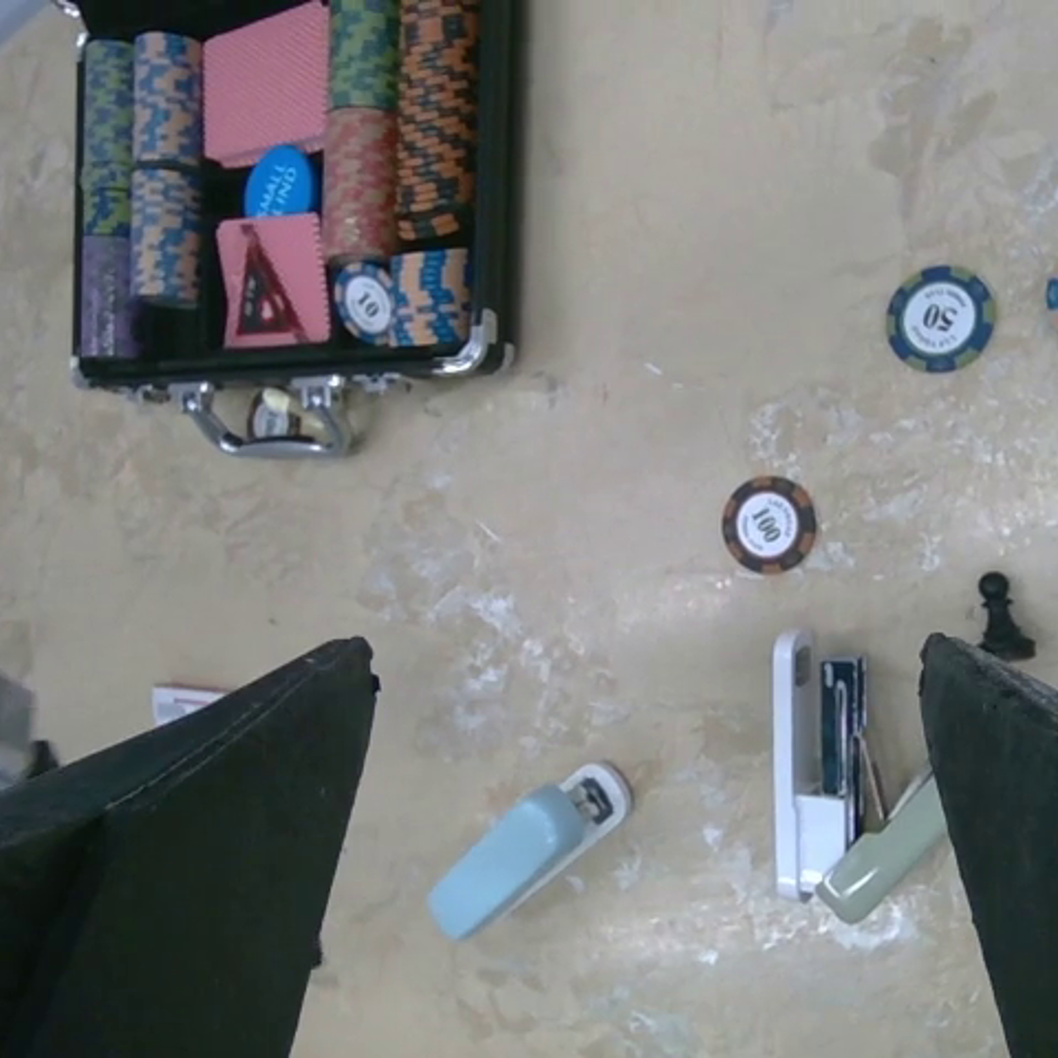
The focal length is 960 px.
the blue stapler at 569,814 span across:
3.1 centimeters
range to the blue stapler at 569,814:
38.8 centimeters
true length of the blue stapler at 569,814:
10.5 centimeters
